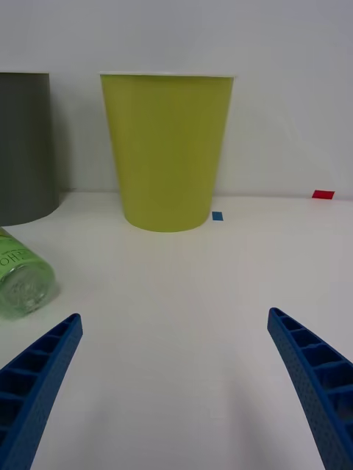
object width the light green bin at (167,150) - 16.8 centimetres
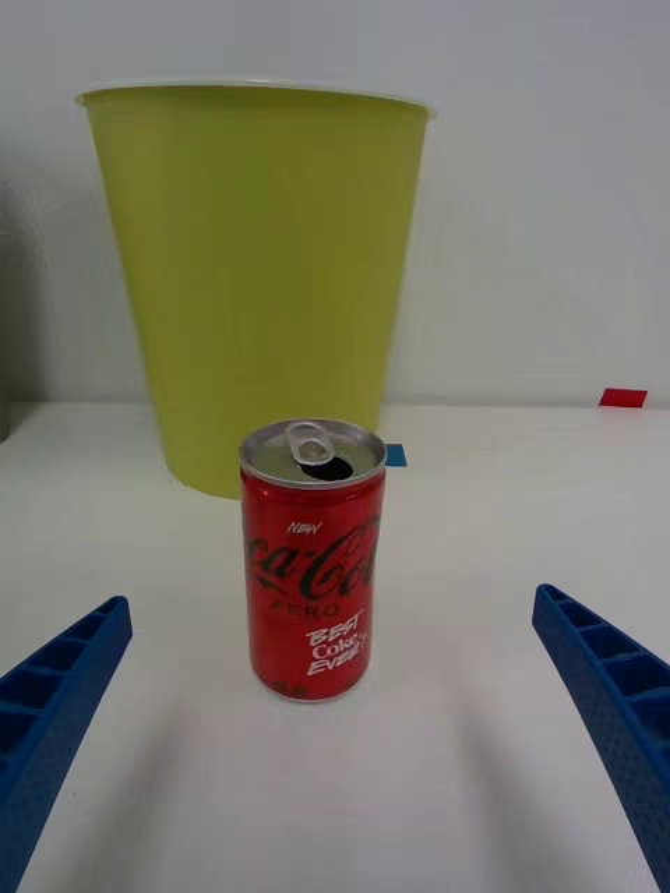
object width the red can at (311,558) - 4.7 centimetres
